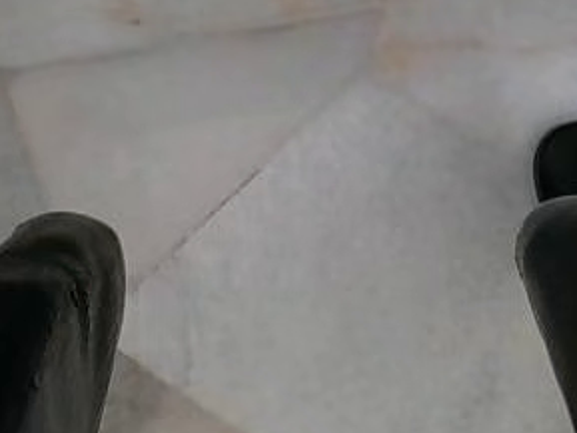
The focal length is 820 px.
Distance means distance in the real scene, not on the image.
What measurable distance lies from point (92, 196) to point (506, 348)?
0.371m

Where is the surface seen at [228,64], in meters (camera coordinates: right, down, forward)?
(-0.049, -0.126, 0.674)

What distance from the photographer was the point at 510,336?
0.651m

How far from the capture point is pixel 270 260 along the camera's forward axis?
68.9 cm

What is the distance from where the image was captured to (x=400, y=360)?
0.674 meters

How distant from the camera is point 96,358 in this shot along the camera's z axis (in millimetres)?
87

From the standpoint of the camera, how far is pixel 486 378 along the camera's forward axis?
0.659m

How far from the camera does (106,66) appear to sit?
698 millimetres

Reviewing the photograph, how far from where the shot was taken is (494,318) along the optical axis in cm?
65.2

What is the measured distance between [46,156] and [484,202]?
379 mm

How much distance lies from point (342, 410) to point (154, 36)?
0.351m

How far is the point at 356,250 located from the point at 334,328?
0.225ft

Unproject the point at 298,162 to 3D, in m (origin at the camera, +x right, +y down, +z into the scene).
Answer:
(0.009, -0.044, 0.672)

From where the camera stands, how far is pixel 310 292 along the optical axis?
684 mm

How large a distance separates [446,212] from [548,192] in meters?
0.079

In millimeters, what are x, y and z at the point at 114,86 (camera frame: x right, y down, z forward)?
(-149, -112, 700)

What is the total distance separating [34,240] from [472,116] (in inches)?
22.91

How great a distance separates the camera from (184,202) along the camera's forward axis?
70.0 centimetres
